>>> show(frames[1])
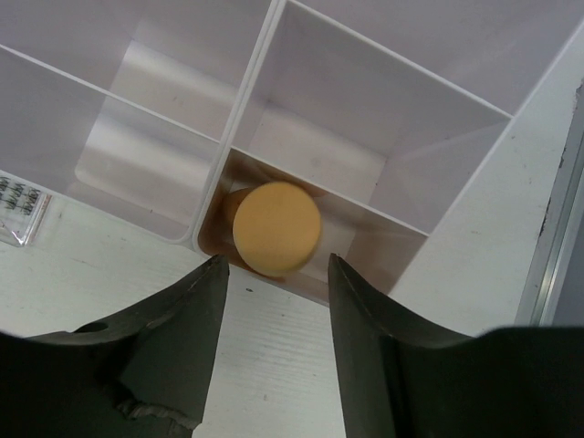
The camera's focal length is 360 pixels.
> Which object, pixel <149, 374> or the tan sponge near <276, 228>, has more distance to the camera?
The tan sponge near <276, 228>.
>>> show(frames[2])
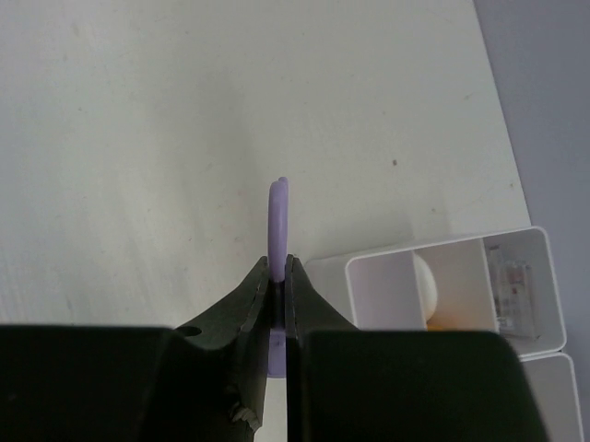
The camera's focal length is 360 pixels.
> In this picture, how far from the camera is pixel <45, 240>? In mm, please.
242 mm.
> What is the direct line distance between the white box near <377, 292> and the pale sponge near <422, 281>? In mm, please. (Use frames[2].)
47 mm.
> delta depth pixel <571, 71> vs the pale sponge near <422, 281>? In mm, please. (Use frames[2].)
140 mm.
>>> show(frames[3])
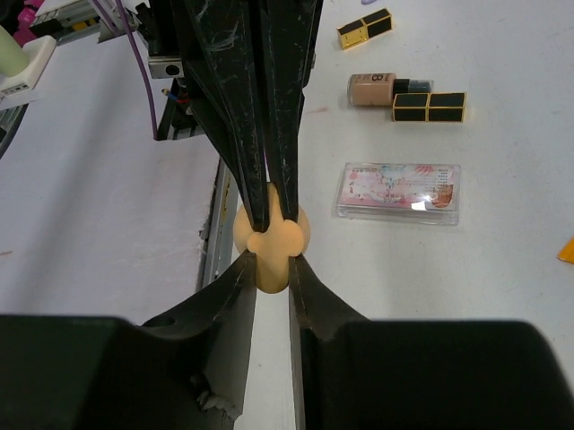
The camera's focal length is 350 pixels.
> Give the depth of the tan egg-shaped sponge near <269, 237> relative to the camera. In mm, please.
130 mm.
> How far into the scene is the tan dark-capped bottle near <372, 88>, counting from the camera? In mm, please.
407 mm.
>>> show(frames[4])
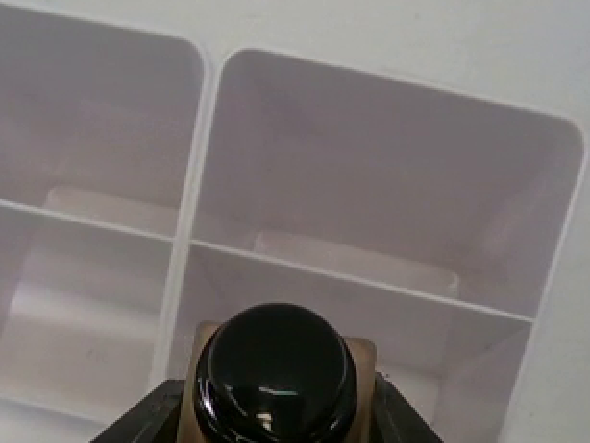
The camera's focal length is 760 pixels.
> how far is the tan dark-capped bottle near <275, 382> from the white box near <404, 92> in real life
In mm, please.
108 mm.
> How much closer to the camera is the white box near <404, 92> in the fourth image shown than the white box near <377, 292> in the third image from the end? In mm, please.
116 mm.
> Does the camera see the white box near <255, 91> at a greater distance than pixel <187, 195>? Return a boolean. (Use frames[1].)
False
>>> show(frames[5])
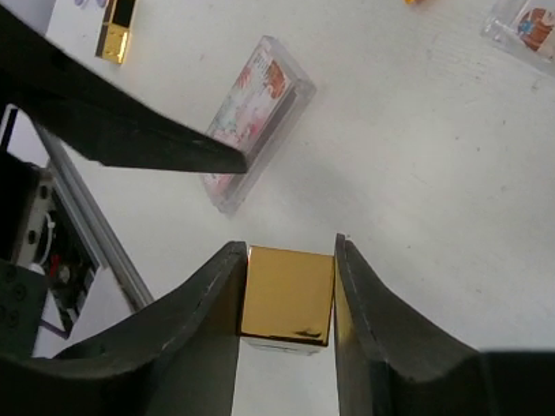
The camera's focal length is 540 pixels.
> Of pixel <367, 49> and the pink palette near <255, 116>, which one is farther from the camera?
The pink palette near <255, 116>.
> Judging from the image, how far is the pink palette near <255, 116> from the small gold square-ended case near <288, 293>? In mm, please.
253 mm.
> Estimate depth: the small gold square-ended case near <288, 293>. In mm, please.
133 mm.
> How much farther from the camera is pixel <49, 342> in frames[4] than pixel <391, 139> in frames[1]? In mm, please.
102 mm.
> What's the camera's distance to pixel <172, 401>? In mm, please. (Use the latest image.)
69 mm.
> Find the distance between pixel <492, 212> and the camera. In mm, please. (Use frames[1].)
253 mm.
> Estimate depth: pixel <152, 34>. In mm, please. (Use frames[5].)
540 mm.
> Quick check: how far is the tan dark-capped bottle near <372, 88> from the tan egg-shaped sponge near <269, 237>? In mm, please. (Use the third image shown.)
337 mm.
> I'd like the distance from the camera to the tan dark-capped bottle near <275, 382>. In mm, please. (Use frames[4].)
107 mm.
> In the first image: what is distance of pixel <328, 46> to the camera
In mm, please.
134 mm.
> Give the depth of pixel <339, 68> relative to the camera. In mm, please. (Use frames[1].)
148 mm.
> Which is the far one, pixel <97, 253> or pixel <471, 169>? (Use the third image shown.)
Pixel <97, 253>.
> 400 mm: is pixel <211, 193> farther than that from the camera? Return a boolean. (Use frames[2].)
False
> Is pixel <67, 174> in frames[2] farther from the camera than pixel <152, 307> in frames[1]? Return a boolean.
True
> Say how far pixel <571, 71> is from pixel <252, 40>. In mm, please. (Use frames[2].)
372 mm.
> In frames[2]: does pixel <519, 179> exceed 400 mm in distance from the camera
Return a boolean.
True
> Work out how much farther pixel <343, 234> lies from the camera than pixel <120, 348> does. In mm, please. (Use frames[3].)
321 mm.
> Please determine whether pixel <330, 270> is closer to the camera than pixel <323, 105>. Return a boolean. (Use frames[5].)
True
